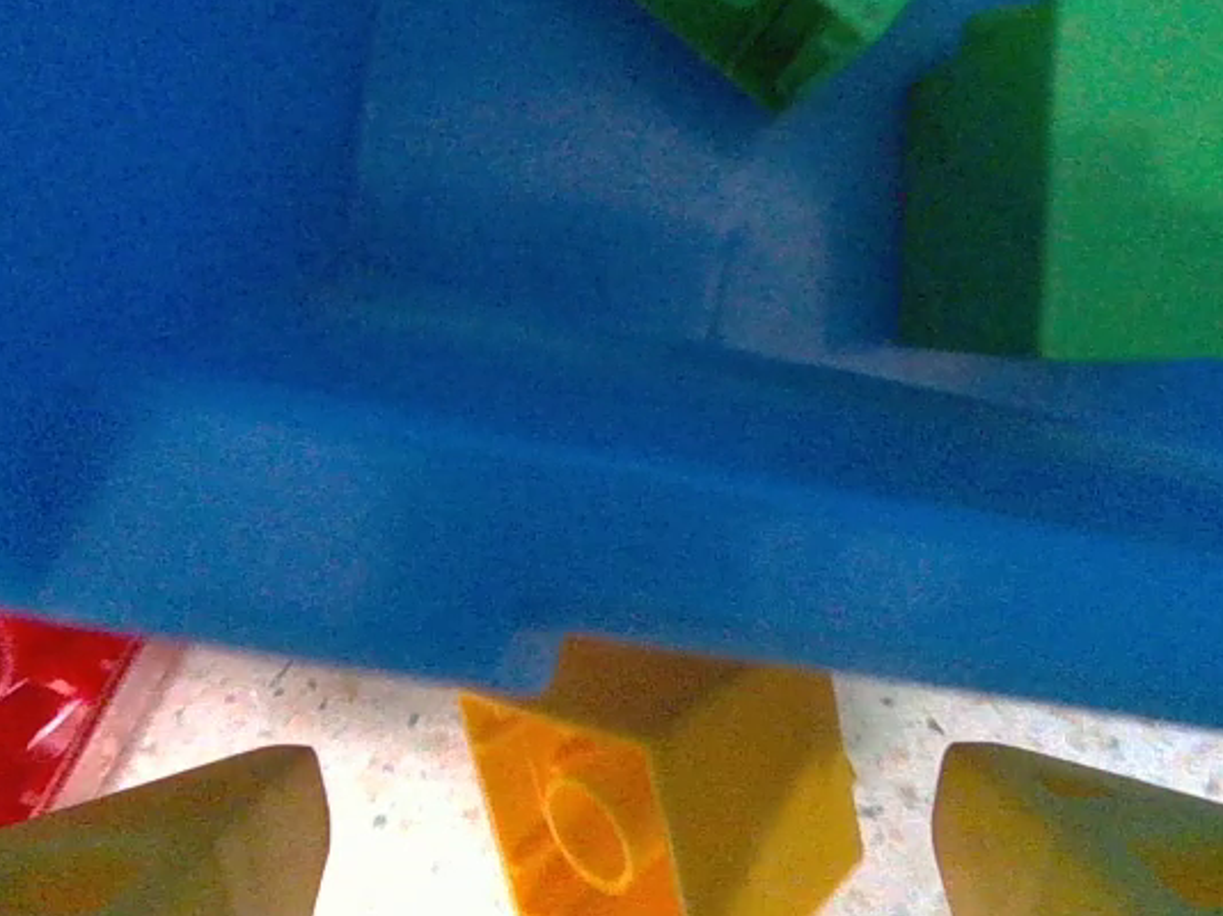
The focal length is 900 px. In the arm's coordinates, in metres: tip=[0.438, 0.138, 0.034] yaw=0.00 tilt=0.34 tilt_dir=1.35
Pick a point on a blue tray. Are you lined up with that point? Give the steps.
Blue tray: at (310, 198)
Going straight down, the gripper lands at: (630, 790)
Error right in the picture ≈ -0.030 m
Error up in the picture ≈ 0.060 m
Picture right, in the arm's axes = (cos(yaw), sin(yaw)) = (cos(0.00), sin(0.00)) = (1.000, 0.000)
Picture up, in the arm's axes = (-sin(yaw), cos(yaw)) = (0.000, 1.000)
Move = error right × picture right + error up × picture up = -0.030 × (1.000, 0.000) + 0.060 × (0.000, 1.000) = (-0.030, 0.060) m
New position = tip + move = (0.438, 0.138) + (-0.030, 0.060) = (0.408, 0.198) m
Distance to move = √((-0.030)² + 0.060²) = 0.067 m
Lined up (within 0.02 m)? 0.067 ≥ 0.02, so no
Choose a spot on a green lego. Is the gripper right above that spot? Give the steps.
Green lego: at (1130, 145)
Going straight down, the gripper lands at: (630, 790)
Error right in the picture ≈ 0.038 m
Error up in the picture ≈ 0.061 m
Picture right, in the arm's axes = (cos(yaw), sin(yaw)) = (cos(0.00), sin(0.00)) = (1.000, 0.000)
Picture up, in the arm's axes = (-sin(yaw), cos(yaw)) = (0.000, 1.000)
Move = error right × picture right + error up × picture up = 0.038 × (1.000, 0.000) + 0.061 × (0.000, 1.000) = (0.038, 0.061) m
New position = tip + move = (0.438, 0.138) + (0.038, 0.061) = (0.476, 0.199) m
Distance to move = √(0.038² + 0.061²) = 0.072 m
Lined up (within 0.02 m)? 0.072 ≥ 0.02, so no
